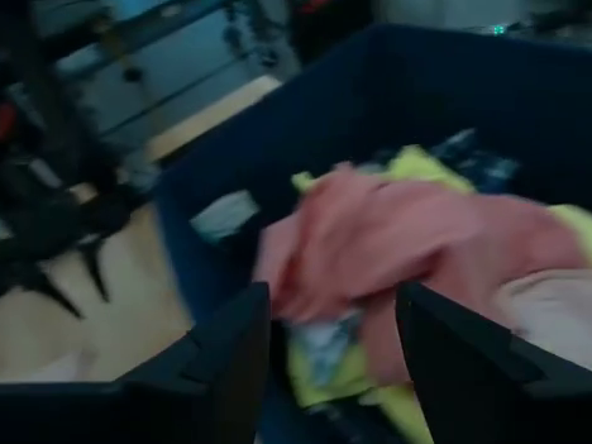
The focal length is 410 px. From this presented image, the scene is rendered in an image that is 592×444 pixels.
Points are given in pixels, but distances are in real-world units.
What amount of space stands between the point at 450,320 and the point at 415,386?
0.023 meters

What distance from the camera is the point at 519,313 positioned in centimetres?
20.8

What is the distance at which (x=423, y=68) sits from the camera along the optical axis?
365mm

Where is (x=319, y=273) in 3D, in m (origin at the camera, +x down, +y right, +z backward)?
(0.032, 0.014, -0.249)

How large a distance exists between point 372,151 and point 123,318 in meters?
0.405

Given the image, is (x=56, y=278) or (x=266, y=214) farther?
(x=56, y=278)

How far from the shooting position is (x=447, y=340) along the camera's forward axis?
3.00 inches

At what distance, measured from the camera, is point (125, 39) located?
2520 millimetres

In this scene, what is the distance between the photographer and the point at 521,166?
344mm

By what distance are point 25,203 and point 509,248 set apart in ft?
1.562

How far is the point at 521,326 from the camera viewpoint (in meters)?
0.203

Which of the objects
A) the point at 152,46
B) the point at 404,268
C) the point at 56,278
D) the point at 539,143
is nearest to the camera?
the point at 404,268

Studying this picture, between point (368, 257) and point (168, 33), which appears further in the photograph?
point (168, 33)

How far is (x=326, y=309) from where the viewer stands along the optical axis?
248mm

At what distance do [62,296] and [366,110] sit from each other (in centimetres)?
40.8

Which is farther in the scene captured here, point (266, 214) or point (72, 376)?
point (72, 376)

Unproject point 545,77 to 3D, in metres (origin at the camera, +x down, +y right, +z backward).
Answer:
(-0.104, 0.179, -0.294)

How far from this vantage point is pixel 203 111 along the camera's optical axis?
33.06 inches

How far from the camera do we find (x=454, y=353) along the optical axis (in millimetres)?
73

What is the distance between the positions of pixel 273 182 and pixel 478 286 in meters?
0.217

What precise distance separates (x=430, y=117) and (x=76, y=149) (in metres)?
0.499

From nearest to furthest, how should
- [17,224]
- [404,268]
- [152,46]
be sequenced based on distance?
1. [404,268]
2. [17,224]
3. [152,46]

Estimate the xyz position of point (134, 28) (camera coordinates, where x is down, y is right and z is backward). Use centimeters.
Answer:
(-119.8, -100.0, -251.8)
